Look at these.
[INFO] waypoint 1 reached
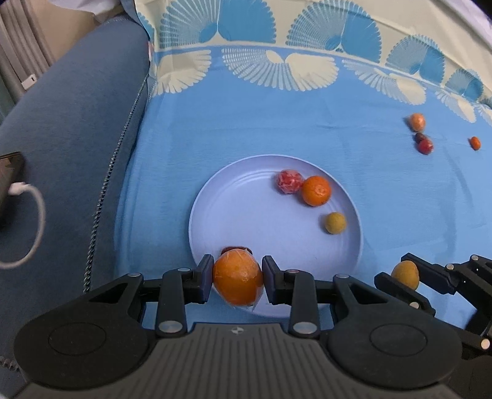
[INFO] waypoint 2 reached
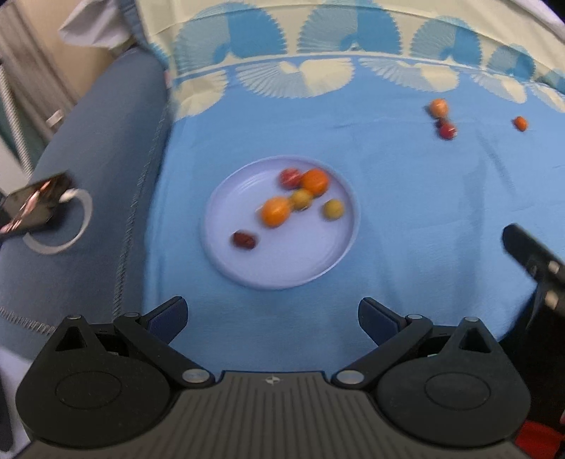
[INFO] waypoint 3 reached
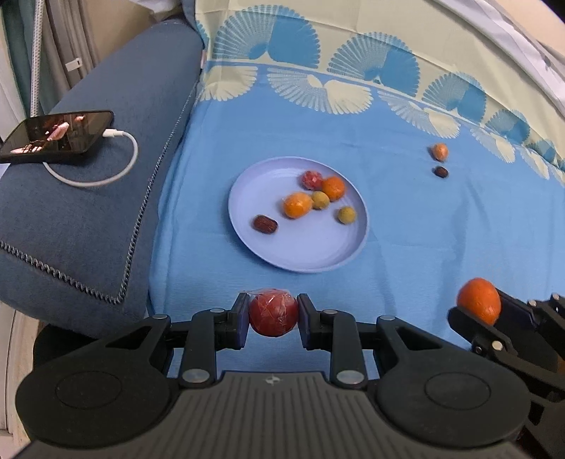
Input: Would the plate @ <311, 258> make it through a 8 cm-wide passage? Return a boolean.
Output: False
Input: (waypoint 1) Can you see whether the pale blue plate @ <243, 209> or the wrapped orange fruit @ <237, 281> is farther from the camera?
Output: My answer is the pale blue plate.
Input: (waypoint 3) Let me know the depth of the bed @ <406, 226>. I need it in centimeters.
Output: Around 39.3 cm.
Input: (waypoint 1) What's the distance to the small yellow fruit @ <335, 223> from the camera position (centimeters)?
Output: Its depth is about 25.0 cm.
